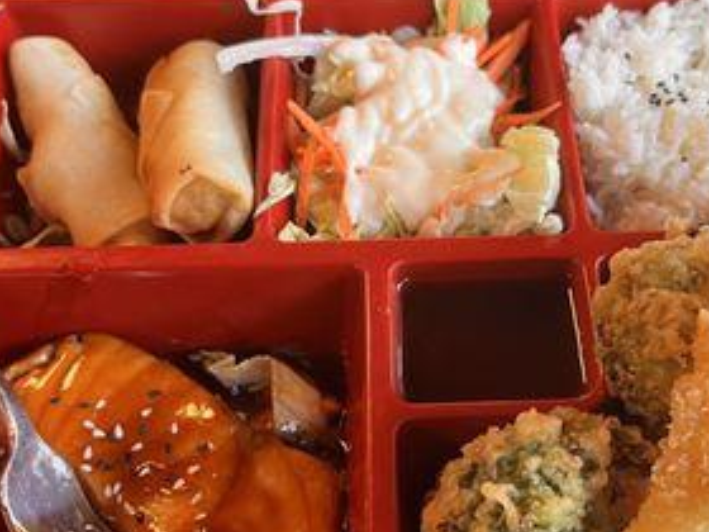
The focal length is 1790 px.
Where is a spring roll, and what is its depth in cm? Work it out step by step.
Location: (77, 148)
Opposite edges: (31, 39), (117, 244)
Apparent size = √((117 − 31)² + (244 − 39)²) = 222 px
Real size ≈ 6.4 cm
Distance = focal length × real size ÷ apparent size = 1790 × 6.4 ÷ 222 = 51.6 cm
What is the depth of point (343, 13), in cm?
54.4
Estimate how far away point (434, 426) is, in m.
0.44
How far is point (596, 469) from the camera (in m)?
0.41
